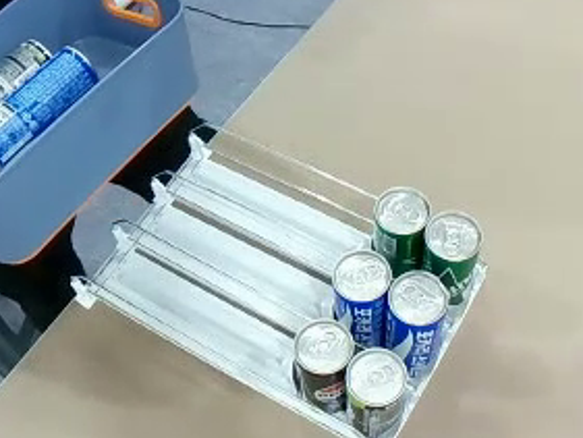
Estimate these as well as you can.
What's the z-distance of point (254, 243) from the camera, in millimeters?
I'd estimate 834 mm.

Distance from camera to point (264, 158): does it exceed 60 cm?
Yes.

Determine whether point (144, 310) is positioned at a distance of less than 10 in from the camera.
No.

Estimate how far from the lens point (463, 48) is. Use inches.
Estimated at 38.1 in.

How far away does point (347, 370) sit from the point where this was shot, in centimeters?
Roughly 61.5 cm from the viewpoint.

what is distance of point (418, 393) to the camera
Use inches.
Close to 28.5 in.

